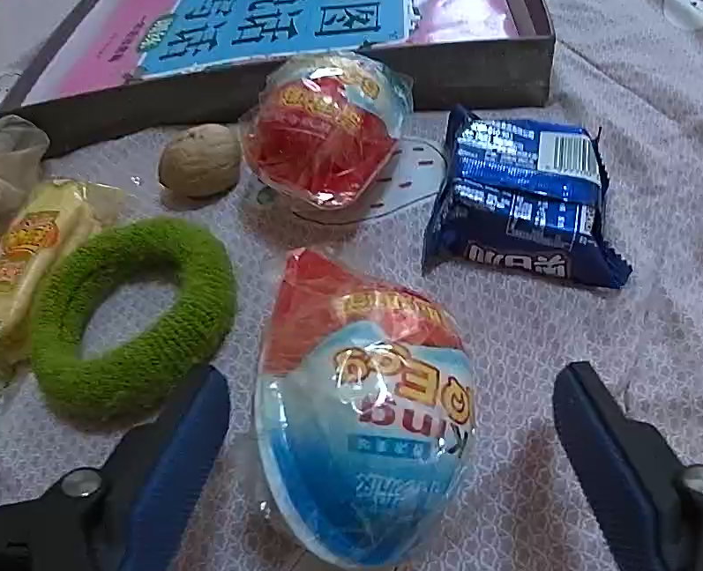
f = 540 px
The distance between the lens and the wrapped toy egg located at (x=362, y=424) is 3.9 in.
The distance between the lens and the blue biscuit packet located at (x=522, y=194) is 6.5 in.
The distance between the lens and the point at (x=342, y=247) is 7.3 in.
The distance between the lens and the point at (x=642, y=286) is 6.2 in.
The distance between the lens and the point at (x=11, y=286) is 6.9 in.
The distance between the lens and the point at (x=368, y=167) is 6.9 in.
